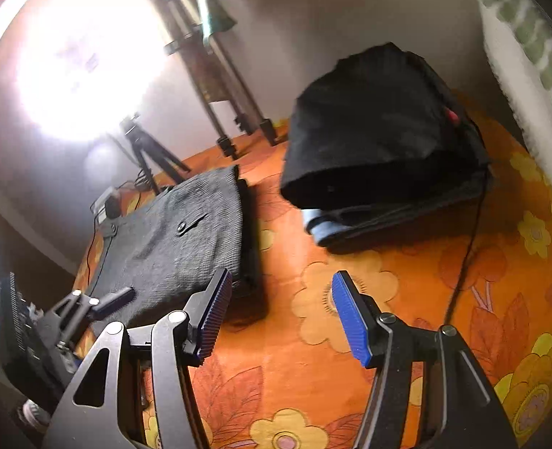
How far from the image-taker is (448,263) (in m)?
0.165

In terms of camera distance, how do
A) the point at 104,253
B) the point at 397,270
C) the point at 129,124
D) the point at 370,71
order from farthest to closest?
the point at 104,253, the point at 129,124, the point at 370,71, the point at 397,270

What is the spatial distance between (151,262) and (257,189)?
20.5cm

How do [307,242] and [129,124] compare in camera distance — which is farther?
[129,124]

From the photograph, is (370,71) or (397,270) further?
(370,71)

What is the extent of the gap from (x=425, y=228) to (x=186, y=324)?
9.01 inches

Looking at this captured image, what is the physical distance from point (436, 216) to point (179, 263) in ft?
0.974

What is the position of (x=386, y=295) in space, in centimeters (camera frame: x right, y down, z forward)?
(10.1, 6.6, 17.9)

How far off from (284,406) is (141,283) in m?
0.259

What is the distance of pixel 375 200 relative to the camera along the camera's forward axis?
180 mm

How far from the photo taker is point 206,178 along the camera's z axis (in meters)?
0.317

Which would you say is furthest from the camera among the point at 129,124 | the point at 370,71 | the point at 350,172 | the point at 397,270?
the point at 129,124

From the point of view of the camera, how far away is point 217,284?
10.1 centimetres

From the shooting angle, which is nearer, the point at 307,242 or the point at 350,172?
the point at 350,172

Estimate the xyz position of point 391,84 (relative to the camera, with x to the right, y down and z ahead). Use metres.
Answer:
(0.129, -0.157, 0.188)

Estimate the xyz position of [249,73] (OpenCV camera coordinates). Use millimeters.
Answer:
(-52, -288, 351)

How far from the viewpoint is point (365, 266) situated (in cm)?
20.4

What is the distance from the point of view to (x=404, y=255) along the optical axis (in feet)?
0.629

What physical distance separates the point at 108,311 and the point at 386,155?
0.906 ft

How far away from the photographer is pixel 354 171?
164 millimetres

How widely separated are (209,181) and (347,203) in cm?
20.9

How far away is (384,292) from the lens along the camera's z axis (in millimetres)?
182

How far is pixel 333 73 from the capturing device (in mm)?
275
